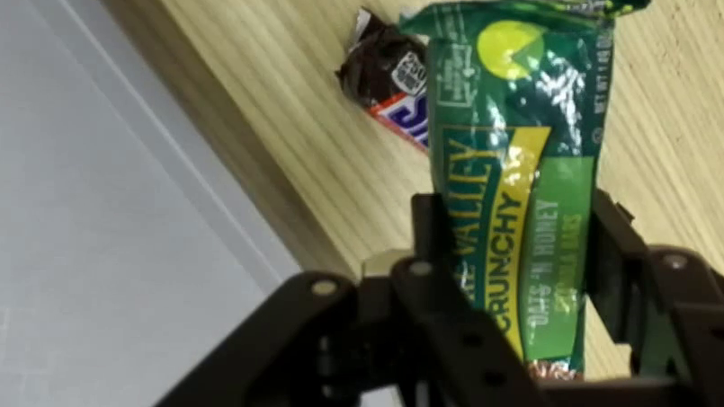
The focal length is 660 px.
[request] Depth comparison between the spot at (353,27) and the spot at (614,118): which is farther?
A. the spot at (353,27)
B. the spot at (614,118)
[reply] B
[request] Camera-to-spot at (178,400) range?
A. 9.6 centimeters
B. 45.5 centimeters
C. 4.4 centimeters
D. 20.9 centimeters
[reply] A
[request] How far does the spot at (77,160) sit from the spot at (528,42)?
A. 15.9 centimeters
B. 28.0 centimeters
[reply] A
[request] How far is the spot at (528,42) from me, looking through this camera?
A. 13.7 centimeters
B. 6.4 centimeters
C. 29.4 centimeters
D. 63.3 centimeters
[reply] A
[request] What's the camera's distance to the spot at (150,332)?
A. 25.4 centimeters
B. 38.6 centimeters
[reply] A
